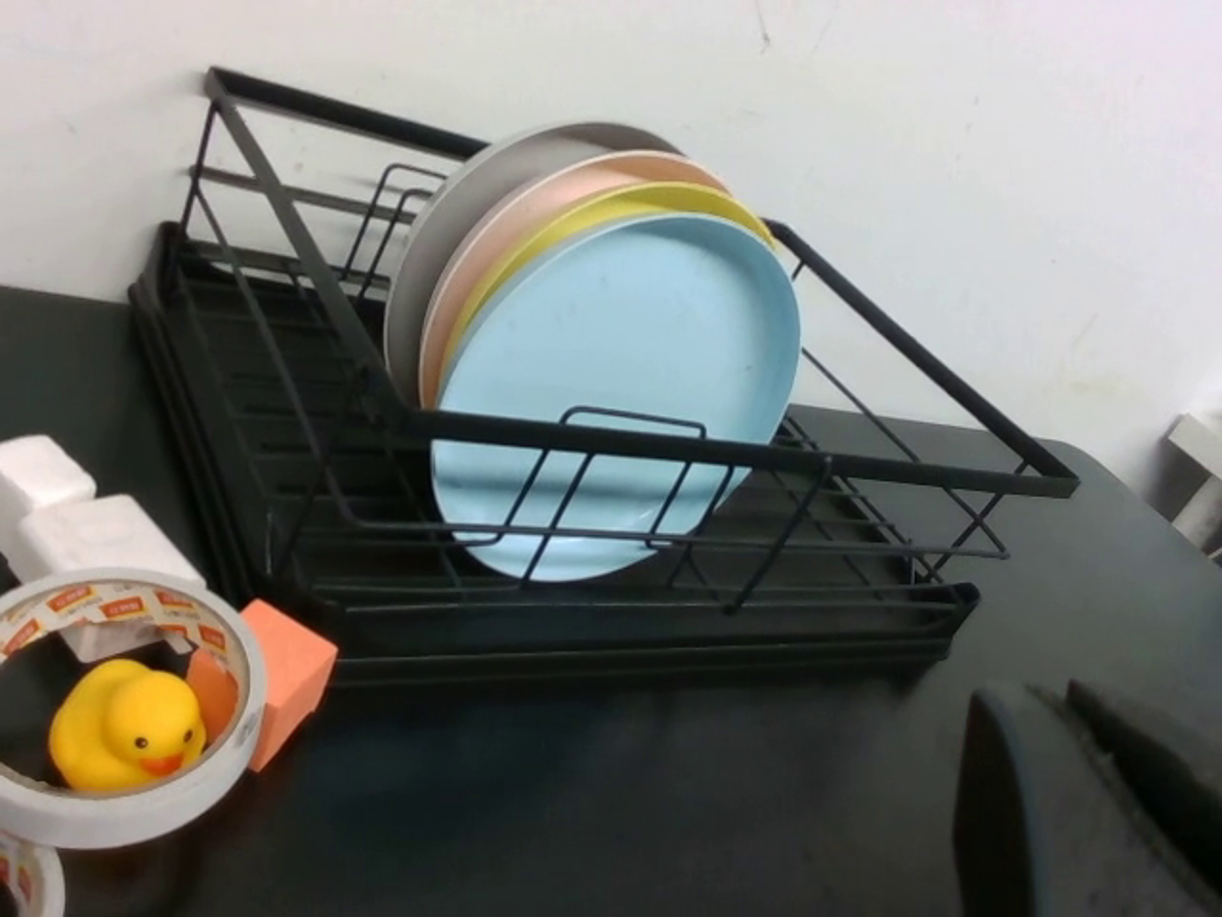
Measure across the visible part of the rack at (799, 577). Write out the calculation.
True span ≈ 50.3 cm
Opposite edges: (141, 337), (953, 561)
Span in the image = √((953 − 141)² + (561 − 337)²) = 842 px
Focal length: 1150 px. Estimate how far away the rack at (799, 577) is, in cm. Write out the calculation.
Depth = focal length × true span / span in the image = 1150 × 50.3 / 842 = 68.7 cm
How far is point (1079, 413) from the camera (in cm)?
117.8
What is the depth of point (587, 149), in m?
0.533
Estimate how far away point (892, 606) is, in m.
0.672
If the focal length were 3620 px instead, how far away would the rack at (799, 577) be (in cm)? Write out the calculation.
Depth = focal length × true span / span in the image = 3620 × 50.3 / 842 = 216.3 cm
